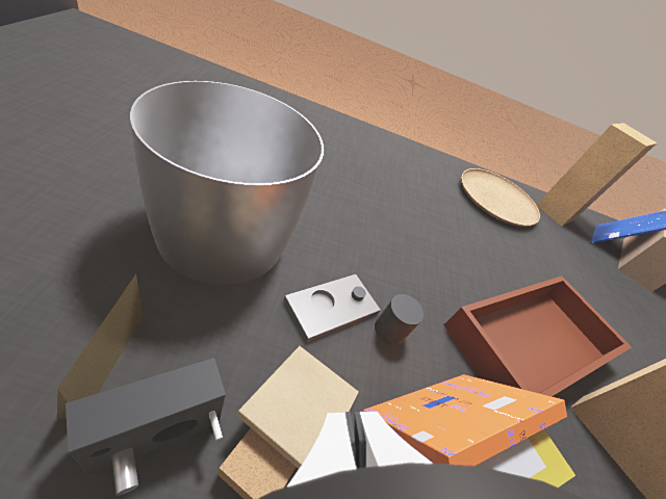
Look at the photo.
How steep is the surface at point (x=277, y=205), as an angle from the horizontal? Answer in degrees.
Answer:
89°
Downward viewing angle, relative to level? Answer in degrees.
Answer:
44°
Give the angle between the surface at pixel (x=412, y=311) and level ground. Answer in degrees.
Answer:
0°
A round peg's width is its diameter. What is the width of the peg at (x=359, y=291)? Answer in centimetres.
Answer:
1.5cm
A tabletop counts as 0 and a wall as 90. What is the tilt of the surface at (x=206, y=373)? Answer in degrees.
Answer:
0°
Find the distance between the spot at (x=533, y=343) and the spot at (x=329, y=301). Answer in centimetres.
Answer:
24.9cm
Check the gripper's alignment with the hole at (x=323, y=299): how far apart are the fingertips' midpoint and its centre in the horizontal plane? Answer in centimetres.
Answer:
18.3cm
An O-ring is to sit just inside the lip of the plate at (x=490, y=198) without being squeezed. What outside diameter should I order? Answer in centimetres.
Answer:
15.1cm
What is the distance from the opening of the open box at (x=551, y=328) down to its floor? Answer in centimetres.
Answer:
3.0cm
